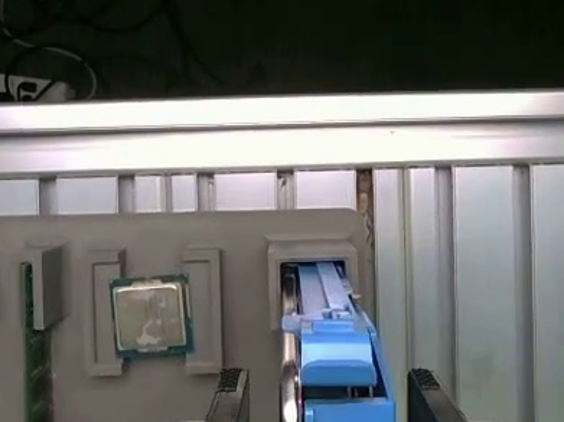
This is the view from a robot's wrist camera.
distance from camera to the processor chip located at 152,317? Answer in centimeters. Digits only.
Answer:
27.2
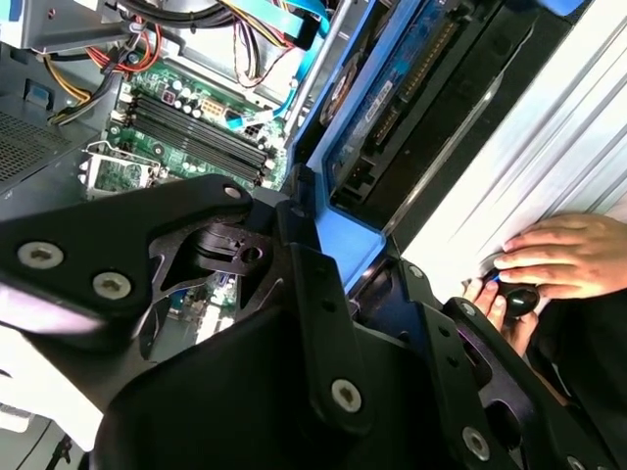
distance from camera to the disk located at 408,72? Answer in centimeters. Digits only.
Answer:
12.0
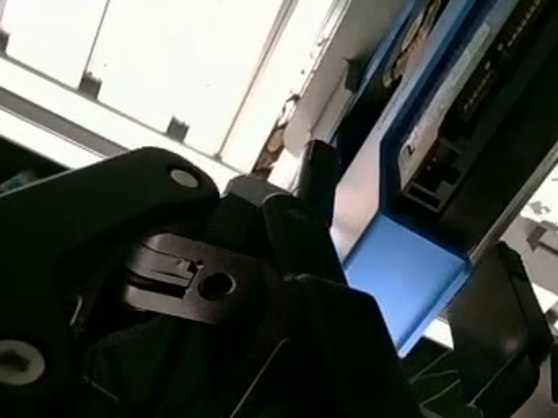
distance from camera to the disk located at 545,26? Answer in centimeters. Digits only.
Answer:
10.4
